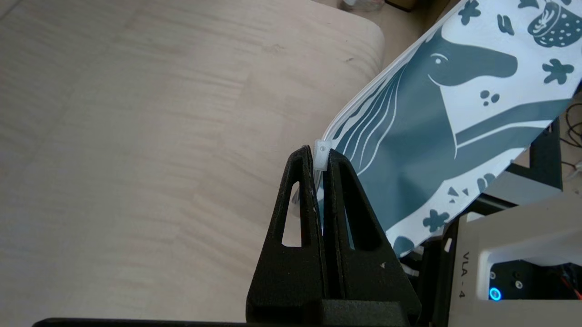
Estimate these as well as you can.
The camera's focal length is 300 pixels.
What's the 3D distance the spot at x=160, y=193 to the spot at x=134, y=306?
8.0 cm
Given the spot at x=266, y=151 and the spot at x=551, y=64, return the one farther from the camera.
the spot at x=266, y=151
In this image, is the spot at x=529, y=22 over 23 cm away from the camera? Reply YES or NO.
NO
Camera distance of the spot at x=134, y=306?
19.6 cm
